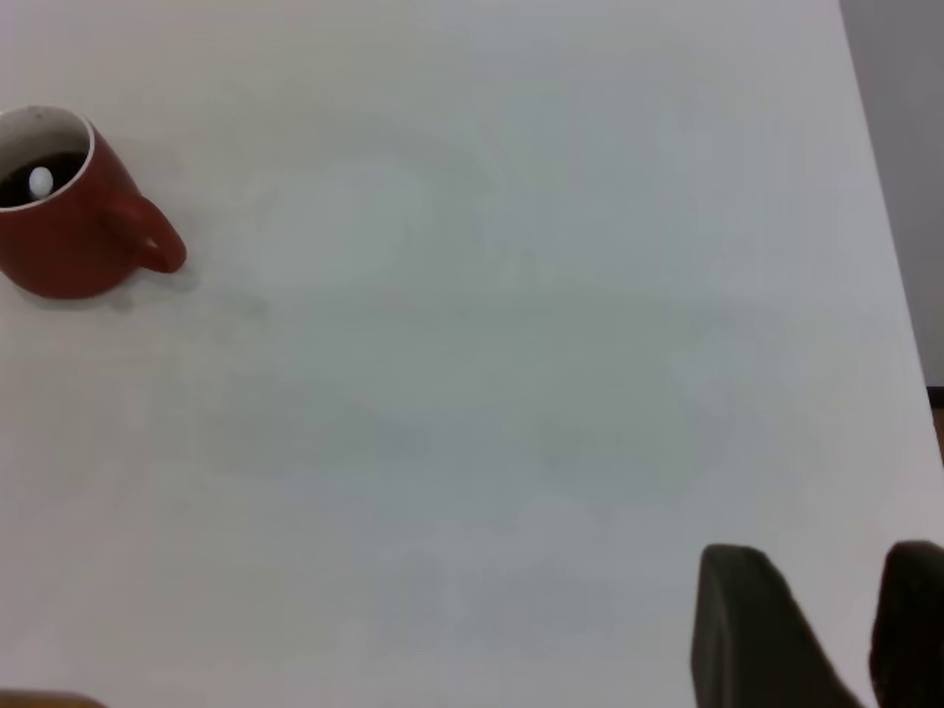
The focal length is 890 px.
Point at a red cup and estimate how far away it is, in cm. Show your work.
Position in the image: (67, 221)
Edge pixels: (93, 126), (93, 295)
Span in pixels = 295 − 126 = 169 px
True span ≈ 10.5 cm
Depth = focal length × true span ÷ span in pixels = 890 × 10.5 ÷ 169 = 55.3 cm
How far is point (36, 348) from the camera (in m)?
0.537
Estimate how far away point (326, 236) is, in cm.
57.7
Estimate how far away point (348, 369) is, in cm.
53.1
